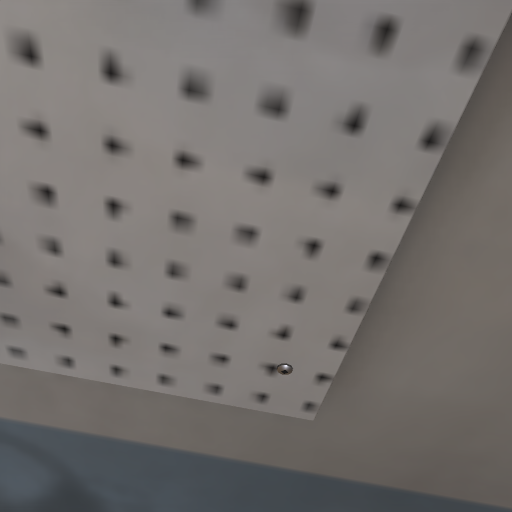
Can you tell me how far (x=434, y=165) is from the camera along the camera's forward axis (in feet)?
0.489

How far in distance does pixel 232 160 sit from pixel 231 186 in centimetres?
1.0

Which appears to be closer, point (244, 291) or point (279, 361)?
point (244, 291)

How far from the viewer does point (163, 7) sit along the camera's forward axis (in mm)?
127

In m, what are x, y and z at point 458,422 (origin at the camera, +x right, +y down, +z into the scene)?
(0.123, 0.101, 0.277)

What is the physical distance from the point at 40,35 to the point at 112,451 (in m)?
0.294

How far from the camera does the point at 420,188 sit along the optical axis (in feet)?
0.508

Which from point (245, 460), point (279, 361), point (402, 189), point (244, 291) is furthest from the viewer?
point (245, 460)

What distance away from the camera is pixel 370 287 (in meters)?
0.184

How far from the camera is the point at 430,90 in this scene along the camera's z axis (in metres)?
0.135

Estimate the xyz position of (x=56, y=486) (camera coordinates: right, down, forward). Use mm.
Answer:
(-167, 193, 383)

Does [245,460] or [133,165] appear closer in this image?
[133,165]

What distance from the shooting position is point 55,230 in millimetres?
180

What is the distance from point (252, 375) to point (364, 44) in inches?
6.20

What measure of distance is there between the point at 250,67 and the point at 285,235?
0.062 metres

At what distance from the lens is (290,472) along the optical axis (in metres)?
0.333

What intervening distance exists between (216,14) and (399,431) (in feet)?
0.855

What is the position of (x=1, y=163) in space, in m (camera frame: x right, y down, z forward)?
(-0.091, -0.033, 0.163)

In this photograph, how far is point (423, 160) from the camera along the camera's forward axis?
5.84 inches

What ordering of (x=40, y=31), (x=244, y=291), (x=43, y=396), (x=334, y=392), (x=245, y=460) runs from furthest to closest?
(x=245, y=460)
(x=43, y=396)
(x=334, y=392)
(x=244, y=291)
(x=40, y=31)

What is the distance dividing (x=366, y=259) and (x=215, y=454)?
218mm

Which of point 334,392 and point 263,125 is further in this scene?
point 334,392

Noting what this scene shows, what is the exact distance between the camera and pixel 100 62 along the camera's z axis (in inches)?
5.43
